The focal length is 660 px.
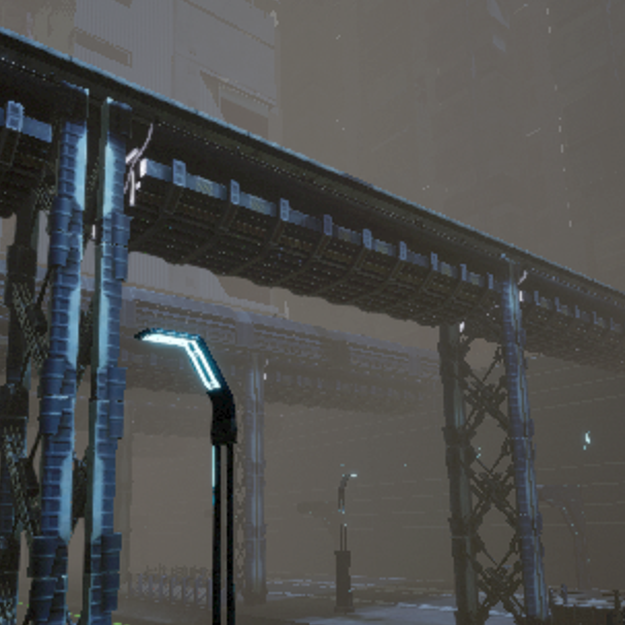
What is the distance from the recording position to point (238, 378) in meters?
32.3

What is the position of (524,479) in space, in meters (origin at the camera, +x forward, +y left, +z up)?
(19.48, -6.59, -5.22)

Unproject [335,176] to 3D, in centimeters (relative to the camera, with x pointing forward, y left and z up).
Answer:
(1682, -63, 325)

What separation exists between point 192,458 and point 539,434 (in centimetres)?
3699

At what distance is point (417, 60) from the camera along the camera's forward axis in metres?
69.9

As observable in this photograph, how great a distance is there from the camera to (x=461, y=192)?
5723 cm

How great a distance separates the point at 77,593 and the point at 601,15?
53.5 m

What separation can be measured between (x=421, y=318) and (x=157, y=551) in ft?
171

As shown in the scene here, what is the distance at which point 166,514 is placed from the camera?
209 feet

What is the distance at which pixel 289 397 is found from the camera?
34.4 meters

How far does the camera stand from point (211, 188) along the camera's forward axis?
14.9 m

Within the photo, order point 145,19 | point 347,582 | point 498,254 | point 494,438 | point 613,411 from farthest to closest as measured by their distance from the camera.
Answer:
point 145,19, point 494,438, point 613,411, point 347,582, point 498,254

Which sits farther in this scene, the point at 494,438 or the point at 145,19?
the point at 145,19

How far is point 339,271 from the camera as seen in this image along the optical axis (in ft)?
58.0

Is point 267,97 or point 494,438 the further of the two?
point 267,97

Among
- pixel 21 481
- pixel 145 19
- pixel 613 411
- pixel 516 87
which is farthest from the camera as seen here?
pixel 145 19

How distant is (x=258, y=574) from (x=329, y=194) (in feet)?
65.9

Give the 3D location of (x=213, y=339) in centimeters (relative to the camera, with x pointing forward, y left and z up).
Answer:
(3113, 450, -144)

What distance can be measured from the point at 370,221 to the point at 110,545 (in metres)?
10.3

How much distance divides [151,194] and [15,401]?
195 inches

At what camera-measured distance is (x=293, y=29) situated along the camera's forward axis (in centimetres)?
8296

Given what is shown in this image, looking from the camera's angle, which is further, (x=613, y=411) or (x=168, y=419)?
(x=168, y=419)

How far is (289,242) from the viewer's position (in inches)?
642
